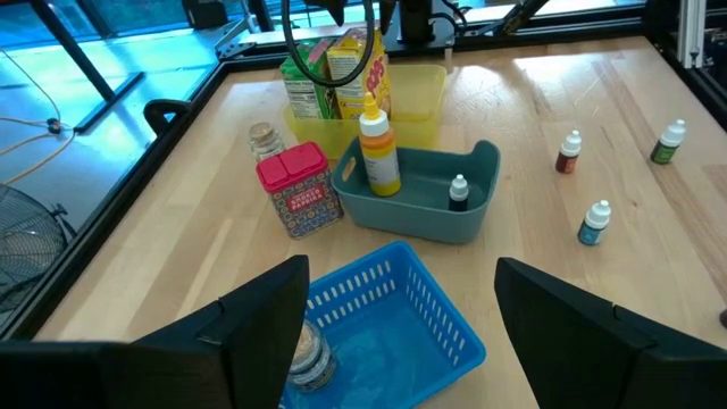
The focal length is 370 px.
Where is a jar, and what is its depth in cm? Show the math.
Location: (266, 142)
Endpoints: (250, 145), (278, 134)
Span in the image = √((278 - 250)² + (145 - 134)²) = 30 px
Physical span ≈ 3.5 cm
Depth = focal length · physical span / span in the image = 370 · 3.5 / 30 = 43.2 cm
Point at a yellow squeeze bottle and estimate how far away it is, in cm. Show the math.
Location: (377, 142)
Endpoints: (361, 146), (395, 141)
Span in the image = √((395 - 361)² + (146 - 141)²) = 34 px
Physical span ≈ 3.4 cm
Depth = focal length · physical span / span in the image = 370 · 3.4 / 34 = 37.0 cm
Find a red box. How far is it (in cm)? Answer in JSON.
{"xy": [293, 174], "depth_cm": 34.5}
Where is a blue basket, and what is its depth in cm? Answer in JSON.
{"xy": [404, 342], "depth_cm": 30.0}
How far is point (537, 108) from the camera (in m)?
0.481
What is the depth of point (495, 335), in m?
0.295
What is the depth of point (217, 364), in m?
0.056
